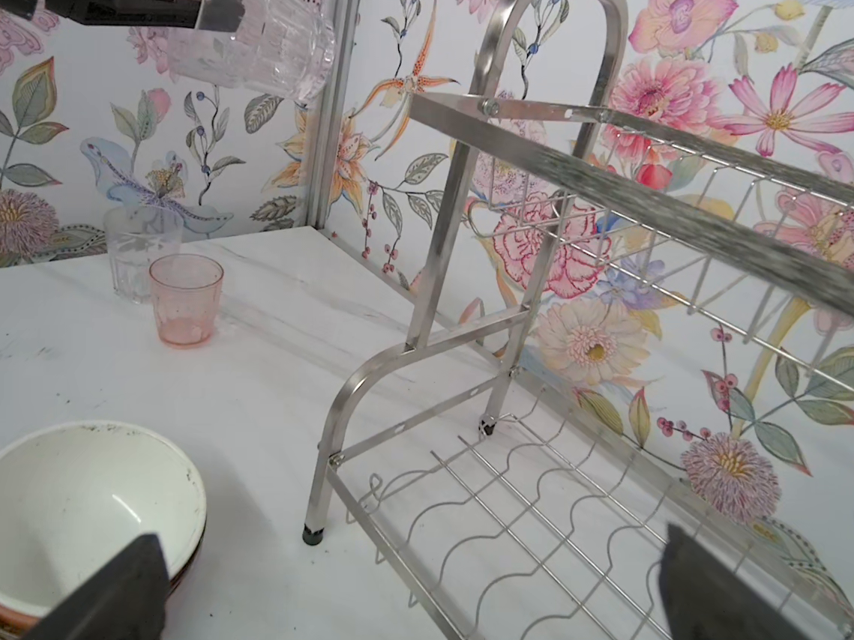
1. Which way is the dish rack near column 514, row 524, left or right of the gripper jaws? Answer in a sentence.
Aligning the TCP with the dish rack near column 514, row 524 requires a shift to the right.
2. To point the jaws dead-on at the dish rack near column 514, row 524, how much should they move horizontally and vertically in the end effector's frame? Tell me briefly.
Move 10.1 cm to the right and 31.0 cm down.
